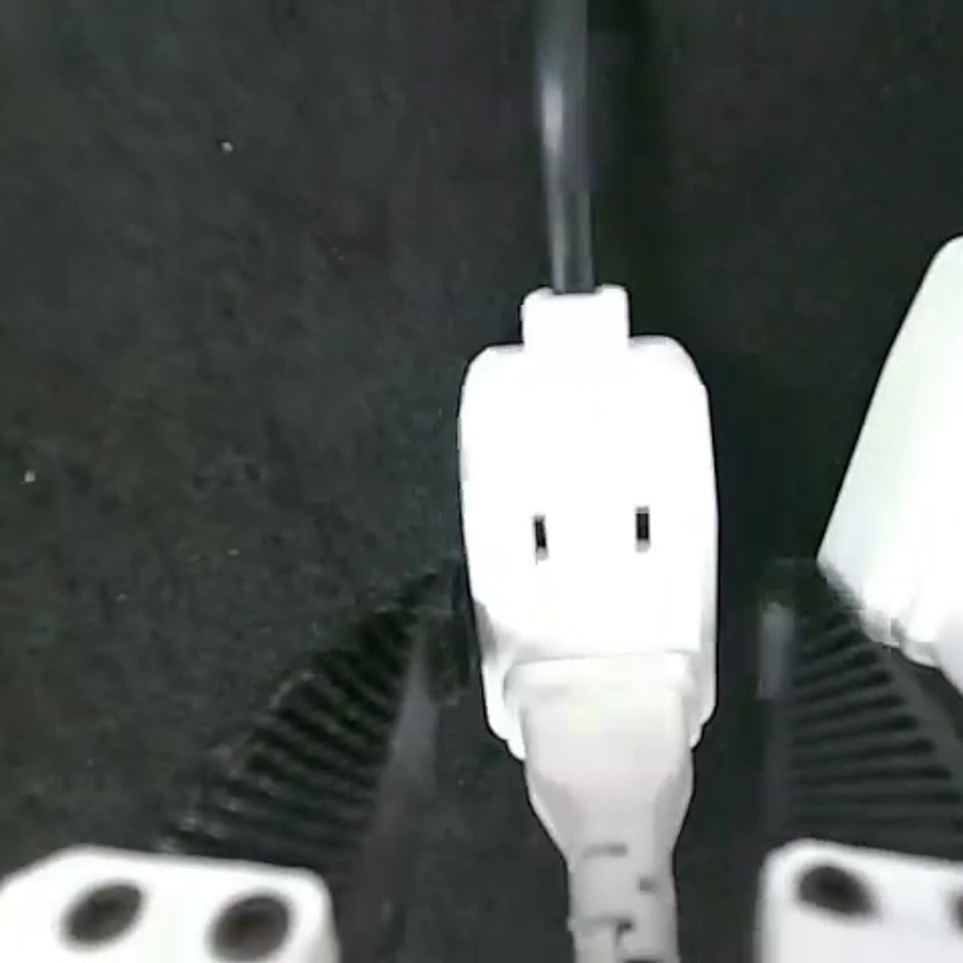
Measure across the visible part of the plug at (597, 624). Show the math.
Actual size ≈ 3.1 cm
Opposite edges: (478, 631), (713, 618)
Size in pixels = √((713 − 478)² + (631 − 618)²) = 235 px
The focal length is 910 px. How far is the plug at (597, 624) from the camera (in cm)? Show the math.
Distance from the camera = focal length × actual size / size in pixels = 910 × 3.1 / 235 = 12.0 cm
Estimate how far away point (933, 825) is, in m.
0.086
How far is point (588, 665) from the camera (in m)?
0.117
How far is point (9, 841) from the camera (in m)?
0.144
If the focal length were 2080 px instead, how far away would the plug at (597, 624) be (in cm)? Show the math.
Distance from the camera = focal length × actual size / size in pixels = 2080 × 3.1 / 235 = 27.4 cm
